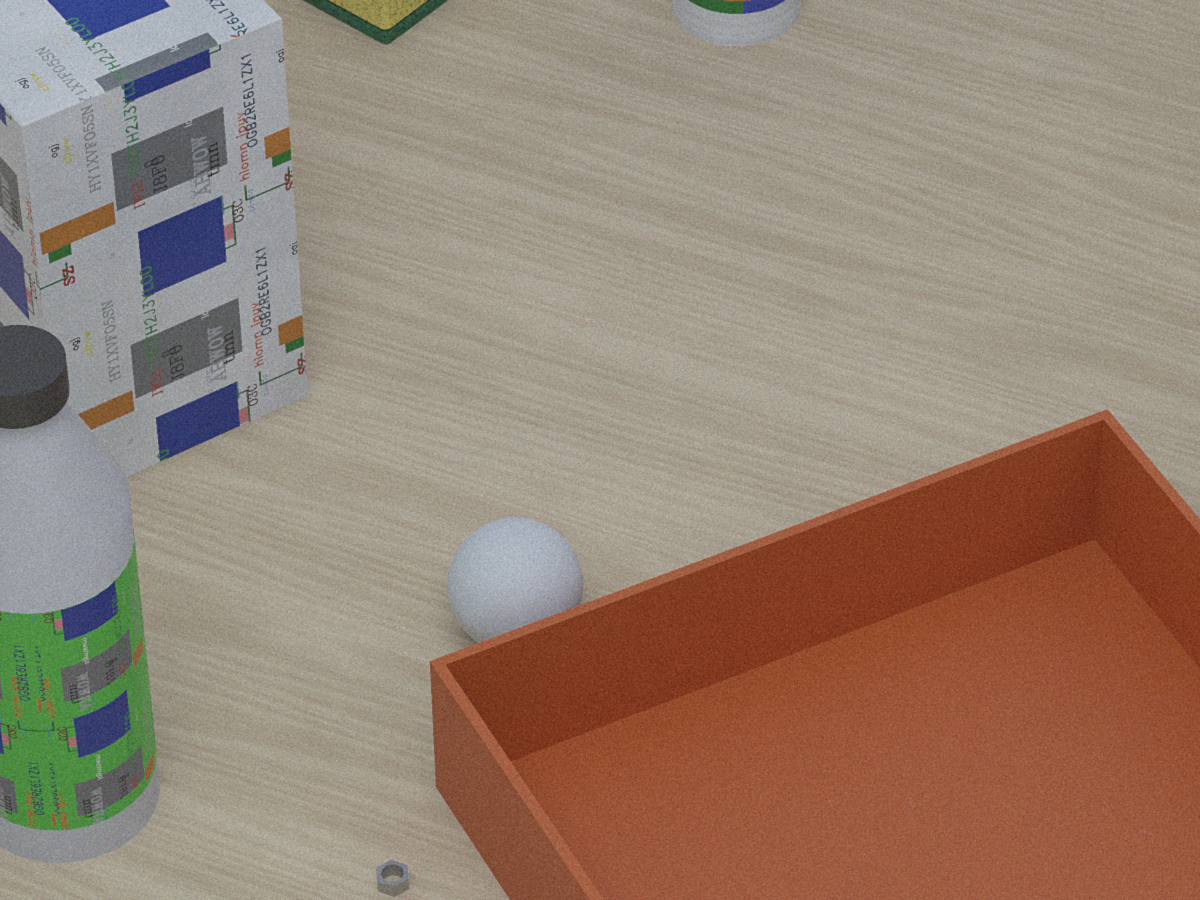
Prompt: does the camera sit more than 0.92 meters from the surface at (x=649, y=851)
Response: Yes.

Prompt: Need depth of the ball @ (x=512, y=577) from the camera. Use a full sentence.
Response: The distance between the lens and the ball @ (x=512, y=577) is 1.65 meters.

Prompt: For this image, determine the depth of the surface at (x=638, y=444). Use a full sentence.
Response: Relative to the camera, the surface at (x=638, y=444) sits at a depth of 1.74 meters.

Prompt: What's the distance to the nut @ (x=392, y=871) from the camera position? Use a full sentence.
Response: In this image, the depth of the nut @ (x=392, y=871) is roughly 1.61 meters.

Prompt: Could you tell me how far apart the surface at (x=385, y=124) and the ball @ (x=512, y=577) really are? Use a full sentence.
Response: The distance separating the surface at (x=385, y=124) and the ball @ (x=512, y=577) is roughly 0.27 meters.

